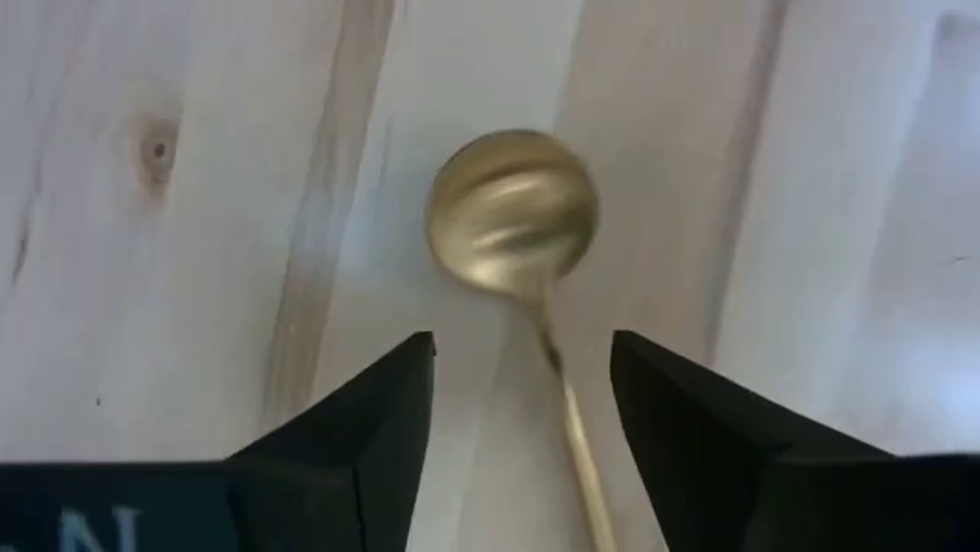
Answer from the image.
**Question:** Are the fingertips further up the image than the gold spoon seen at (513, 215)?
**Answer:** no

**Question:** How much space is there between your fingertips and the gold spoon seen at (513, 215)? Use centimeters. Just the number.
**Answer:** 3.2

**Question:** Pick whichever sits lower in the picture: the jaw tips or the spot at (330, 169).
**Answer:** the jaw tips

